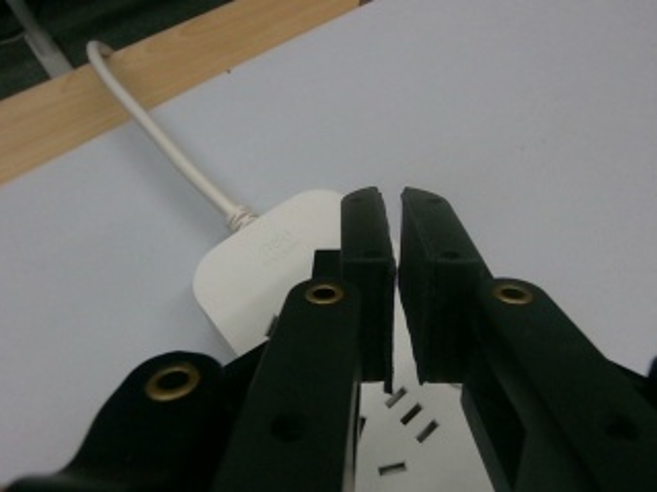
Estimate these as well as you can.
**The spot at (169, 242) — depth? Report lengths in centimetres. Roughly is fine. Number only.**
20

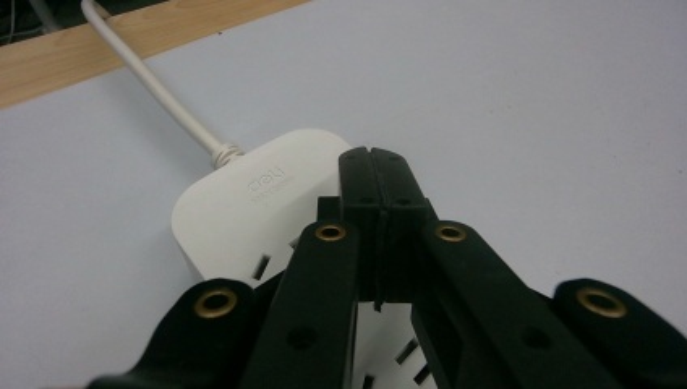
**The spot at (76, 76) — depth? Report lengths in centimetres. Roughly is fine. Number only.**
21

